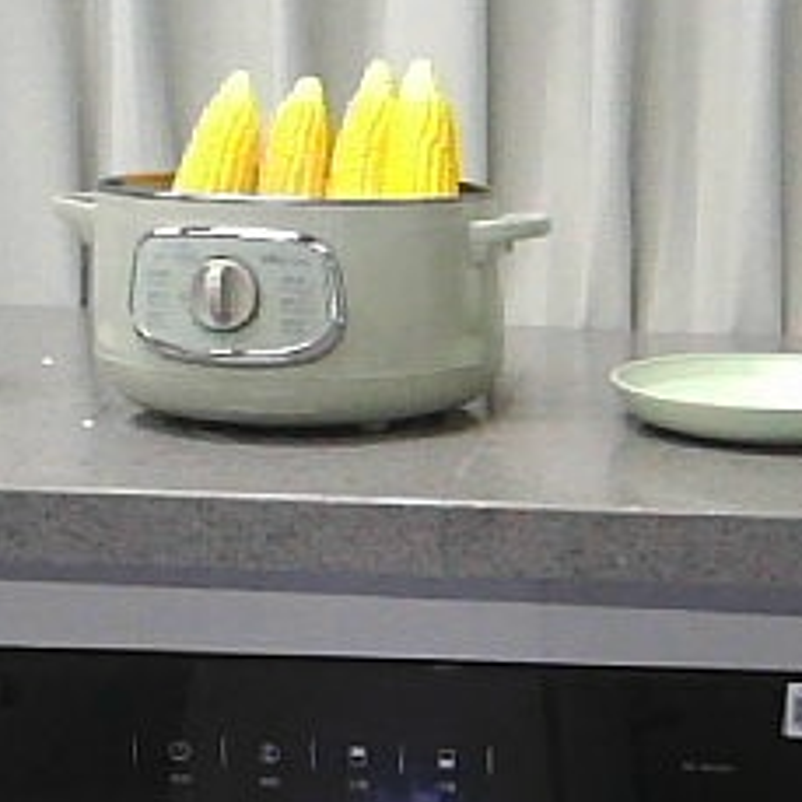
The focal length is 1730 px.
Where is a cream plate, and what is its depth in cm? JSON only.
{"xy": [677, 397], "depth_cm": 101.6}
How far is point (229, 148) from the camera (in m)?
1.102
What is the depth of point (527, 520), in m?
0.873
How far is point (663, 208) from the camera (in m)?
1.478
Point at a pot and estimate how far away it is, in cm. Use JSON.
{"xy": [243, 309], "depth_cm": 95.4}
